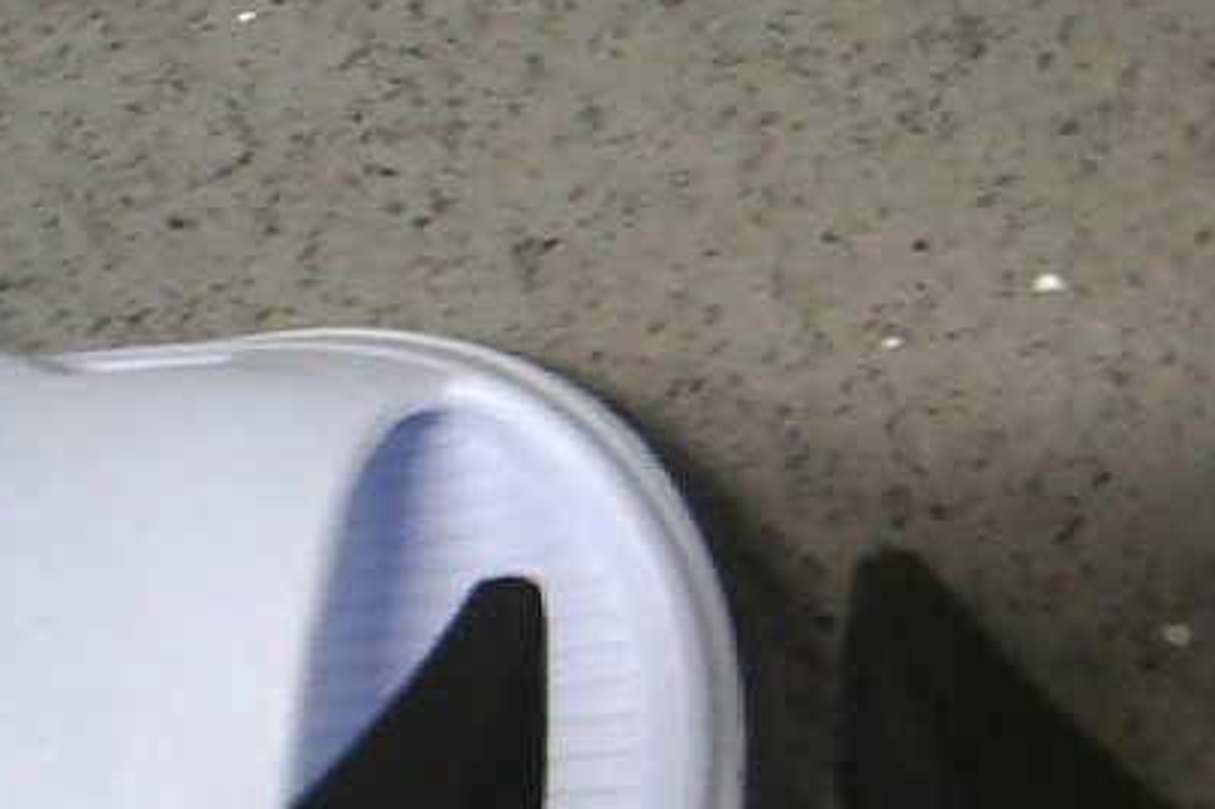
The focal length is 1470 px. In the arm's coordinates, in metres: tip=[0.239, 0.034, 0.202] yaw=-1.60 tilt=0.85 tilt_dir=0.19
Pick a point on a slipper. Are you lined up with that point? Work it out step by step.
Slipper: pixel (70, 612)
Spot straight below the gripper: (866, 801)
Offset right in the image ≈ -0.086 m
Offset up in the image ≈ 0.022 m
Image right, in the arm's axes = (cos(yaw), sin(yaw)) = (cos(-1.60), sin(-1.60)) = (-0.029, -1.000)
Image up, in the arm's axes = (-sin(yaw), cos(yaw)) = (1.000, -0.029)
Move = offset right × image right + offset up × image up = -0.086 × (-0.029, -1.000) + 0.022 × (1.000, -0.029) = (0.024, 0.085) m
Target = tip + move = (0.239, 0.034) + (0.024, 0.085) = (0.263, 0.119) m
Distance to move = √(0.024² + 0.085²) = 0.088 m
Lined up (within 0.02 m)? 0.088 ≥ 0.02, so no
